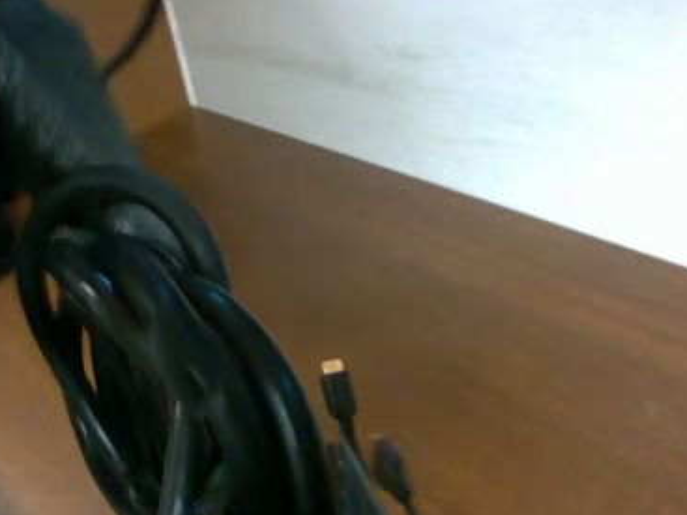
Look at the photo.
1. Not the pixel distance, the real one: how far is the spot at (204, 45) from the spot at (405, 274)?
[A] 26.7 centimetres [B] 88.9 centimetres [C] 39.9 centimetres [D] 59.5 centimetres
[D] 59.5 centimetres
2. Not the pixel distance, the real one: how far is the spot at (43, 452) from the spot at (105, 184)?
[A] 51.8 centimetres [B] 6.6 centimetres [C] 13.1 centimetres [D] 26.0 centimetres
[A] 51.8 centimetres
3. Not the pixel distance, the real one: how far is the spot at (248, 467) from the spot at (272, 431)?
0.6 centimetres
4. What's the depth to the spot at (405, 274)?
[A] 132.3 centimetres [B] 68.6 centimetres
[B] 68.6 centimetres
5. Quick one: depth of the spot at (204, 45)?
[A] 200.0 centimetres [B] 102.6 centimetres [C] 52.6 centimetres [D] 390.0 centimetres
[B] 102.6 centimetres
